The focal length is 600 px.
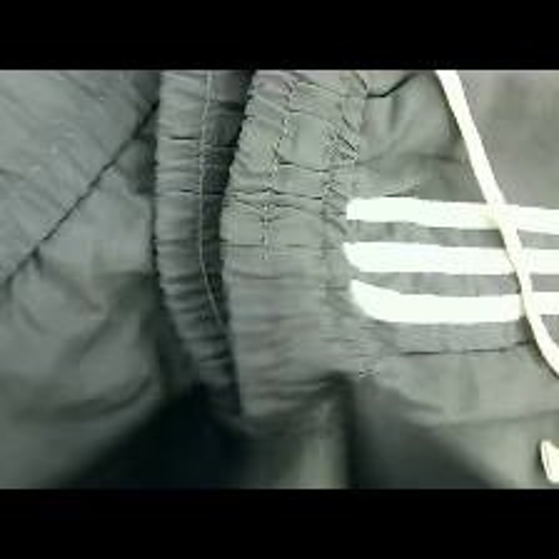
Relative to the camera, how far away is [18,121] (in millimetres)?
166

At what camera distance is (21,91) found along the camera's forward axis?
167mm
